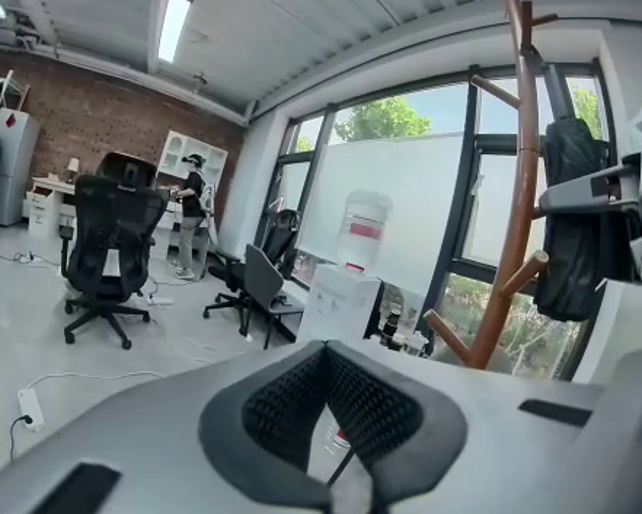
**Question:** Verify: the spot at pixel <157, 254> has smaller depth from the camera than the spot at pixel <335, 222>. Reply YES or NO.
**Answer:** NO

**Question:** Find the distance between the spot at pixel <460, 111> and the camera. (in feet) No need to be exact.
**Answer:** 4ft

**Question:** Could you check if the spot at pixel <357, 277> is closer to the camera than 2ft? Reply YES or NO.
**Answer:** NO

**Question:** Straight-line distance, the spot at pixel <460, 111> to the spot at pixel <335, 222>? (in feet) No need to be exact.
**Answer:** 5ft

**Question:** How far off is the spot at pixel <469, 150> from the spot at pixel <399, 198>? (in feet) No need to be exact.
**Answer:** 2ft

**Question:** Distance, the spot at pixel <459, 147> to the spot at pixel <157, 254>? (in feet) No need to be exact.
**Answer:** 12ft

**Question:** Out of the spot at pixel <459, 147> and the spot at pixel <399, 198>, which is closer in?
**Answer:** the spot at pixel <459, 147>

